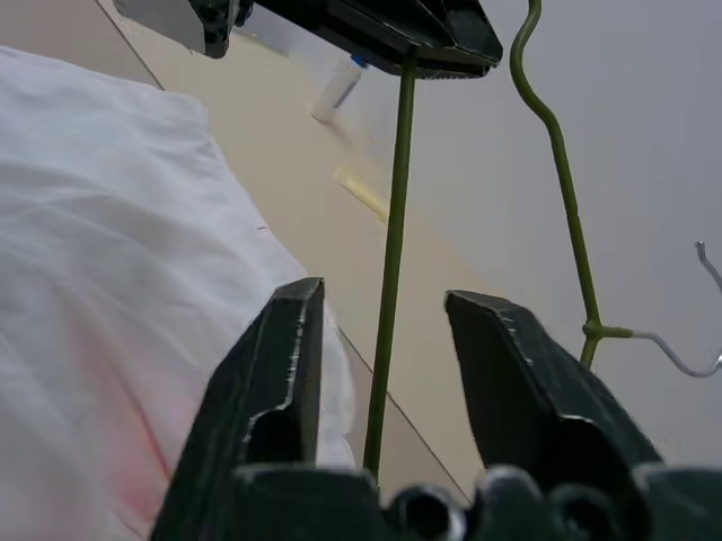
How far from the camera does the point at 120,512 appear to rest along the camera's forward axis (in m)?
0.162

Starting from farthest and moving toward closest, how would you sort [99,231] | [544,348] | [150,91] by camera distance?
[150,91] → [99,231] → [544,348]

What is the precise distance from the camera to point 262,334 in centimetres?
7.2

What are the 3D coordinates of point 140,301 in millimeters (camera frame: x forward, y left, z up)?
(232, 113, -17)

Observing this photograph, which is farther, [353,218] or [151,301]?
[353,218]

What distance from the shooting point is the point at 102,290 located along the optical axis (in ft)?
0.728

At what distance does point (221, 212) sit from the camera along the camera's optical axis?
1.139ft

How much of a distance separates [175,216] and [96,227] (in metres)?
0.059

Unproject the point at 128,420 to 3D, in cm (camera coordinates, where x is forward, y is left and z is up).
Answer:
(18.6, 9.6, -6.4)

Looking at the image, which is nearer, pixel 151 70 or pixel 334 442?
pixel 334 442

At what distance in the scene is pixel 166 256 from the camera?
26.8 centimetres

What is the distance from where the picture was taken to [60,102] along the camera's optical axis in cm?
31.0

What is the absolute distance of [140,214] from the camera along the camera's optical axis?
281 millimetres

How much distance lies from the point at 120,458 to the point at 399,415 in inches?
8.17

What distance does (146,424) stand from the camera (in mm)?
190

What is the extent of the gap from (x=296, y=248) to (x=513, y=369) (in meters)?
0.349

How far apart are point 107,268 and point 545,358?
0.231 metres

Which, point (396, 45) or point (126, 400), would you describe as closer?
point (396, 45)

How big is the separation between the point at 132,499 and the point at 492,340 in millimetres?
161

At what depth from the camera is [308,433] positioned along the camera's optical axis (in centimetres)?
6.8

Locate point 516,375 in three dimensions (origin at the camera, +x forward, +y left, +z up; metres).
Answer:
(0.068, -0.025, -0.016)

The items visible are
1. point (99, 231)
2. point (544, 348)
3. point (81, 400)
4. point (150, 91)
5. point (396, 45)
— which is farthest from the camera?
point (150, 91)

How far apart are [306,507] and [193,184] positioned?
13.16 inches
